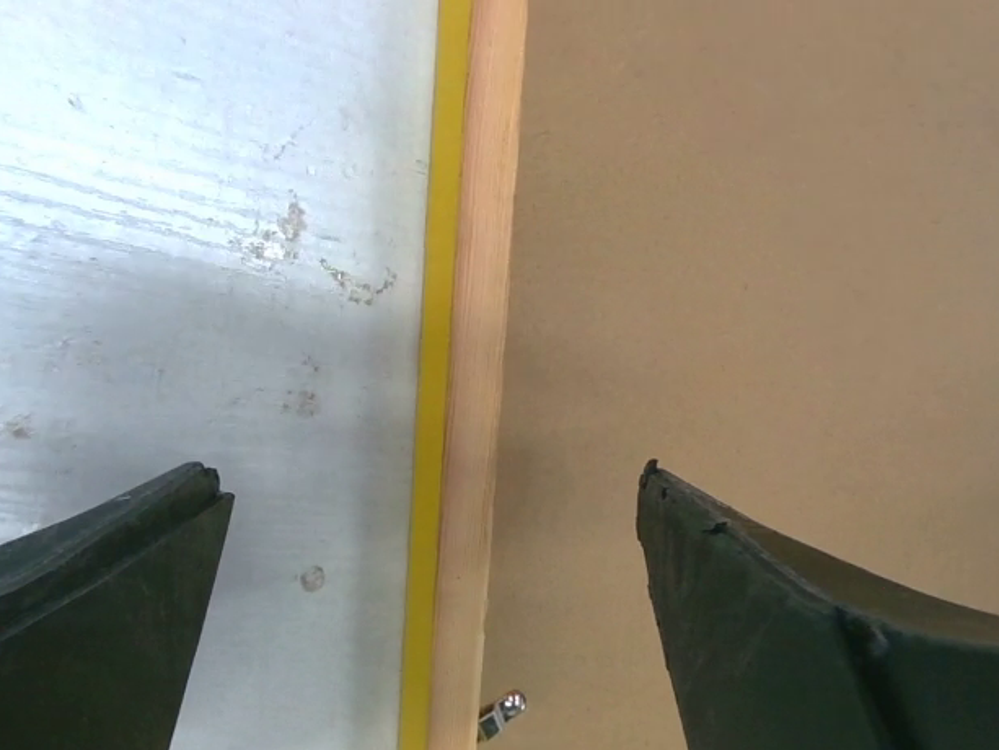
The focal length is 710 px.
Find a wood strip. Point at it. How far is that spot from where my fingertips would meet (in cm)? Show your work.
Where the fingertips would meet: pixel (426, 480), depth ≈ 14.9 cm
Wood strip: pixel (504, 66), depth ≈ 16.6 cm
Ahead = object depth − fingertip depth = 16.6 − 14.9 = 1.7 cm
Right of the fingertips ≈ 1.8 cm
Down from the fingertips ≈ -9.6 cm
Distance = √(ahead² + right² + down²) = √(1.7² + 1.8² + (-9.6)²) = 9.9 cm
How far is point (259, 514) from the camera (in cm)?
17.6
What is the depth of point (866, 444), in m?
0.244
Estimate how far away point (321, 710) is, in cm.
18.9
